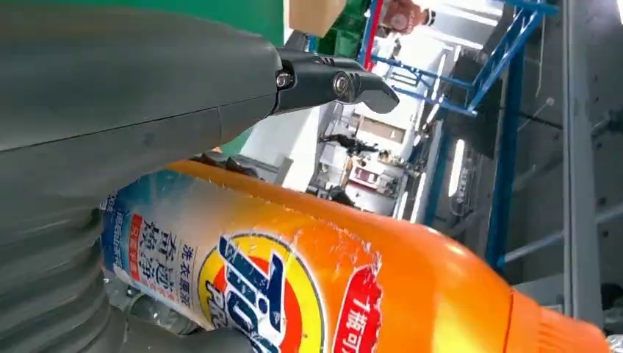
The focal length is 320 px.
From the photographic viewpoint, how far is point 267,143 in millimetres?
1695

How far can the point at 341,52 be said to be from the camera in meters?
3.09

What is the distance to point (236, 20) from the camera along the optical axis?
70.1 cm
